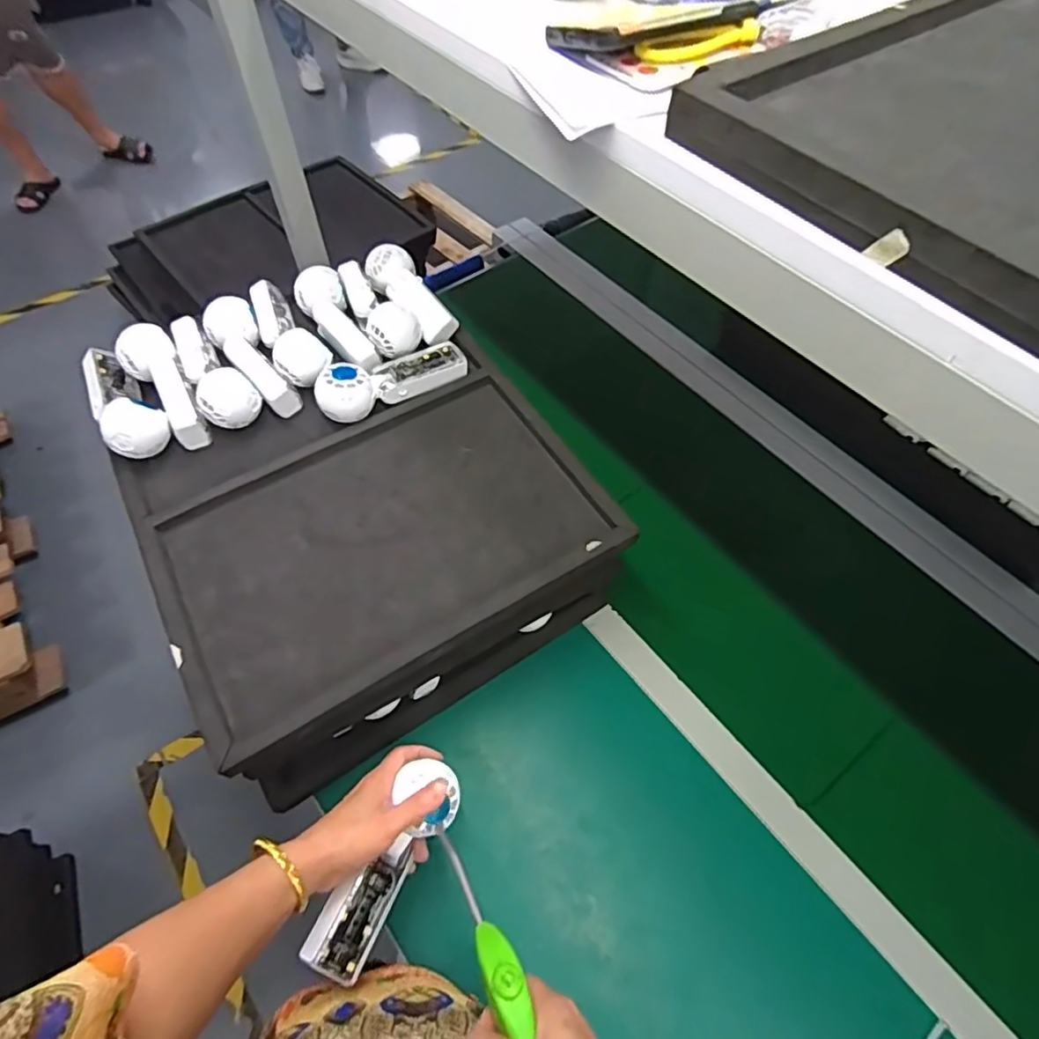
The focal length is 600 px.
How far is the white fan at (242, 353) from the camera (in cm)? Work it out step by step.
Opposite edges: (217, 298), (286, 419)
Actual size ≈ 16.2 cm
Size in pixels = √((286 - 217)² + (419 - 298)²) = 139 px
Depth = focal length × actual size / size in pixels = 600 × 16.2 / 139 = 69.9 cm
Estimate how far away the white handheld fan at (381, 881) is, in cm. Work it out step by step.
Opposite edges: (444, 762), (325, 977)
Actual size ≈ 20.8 cm
Size in pixels = √((444 - 325)² + (977 - 762)²) = 246 px
Depth = focal length × actual size / size in pixels = 600 × 20.8 / 246 = 50.7 cm
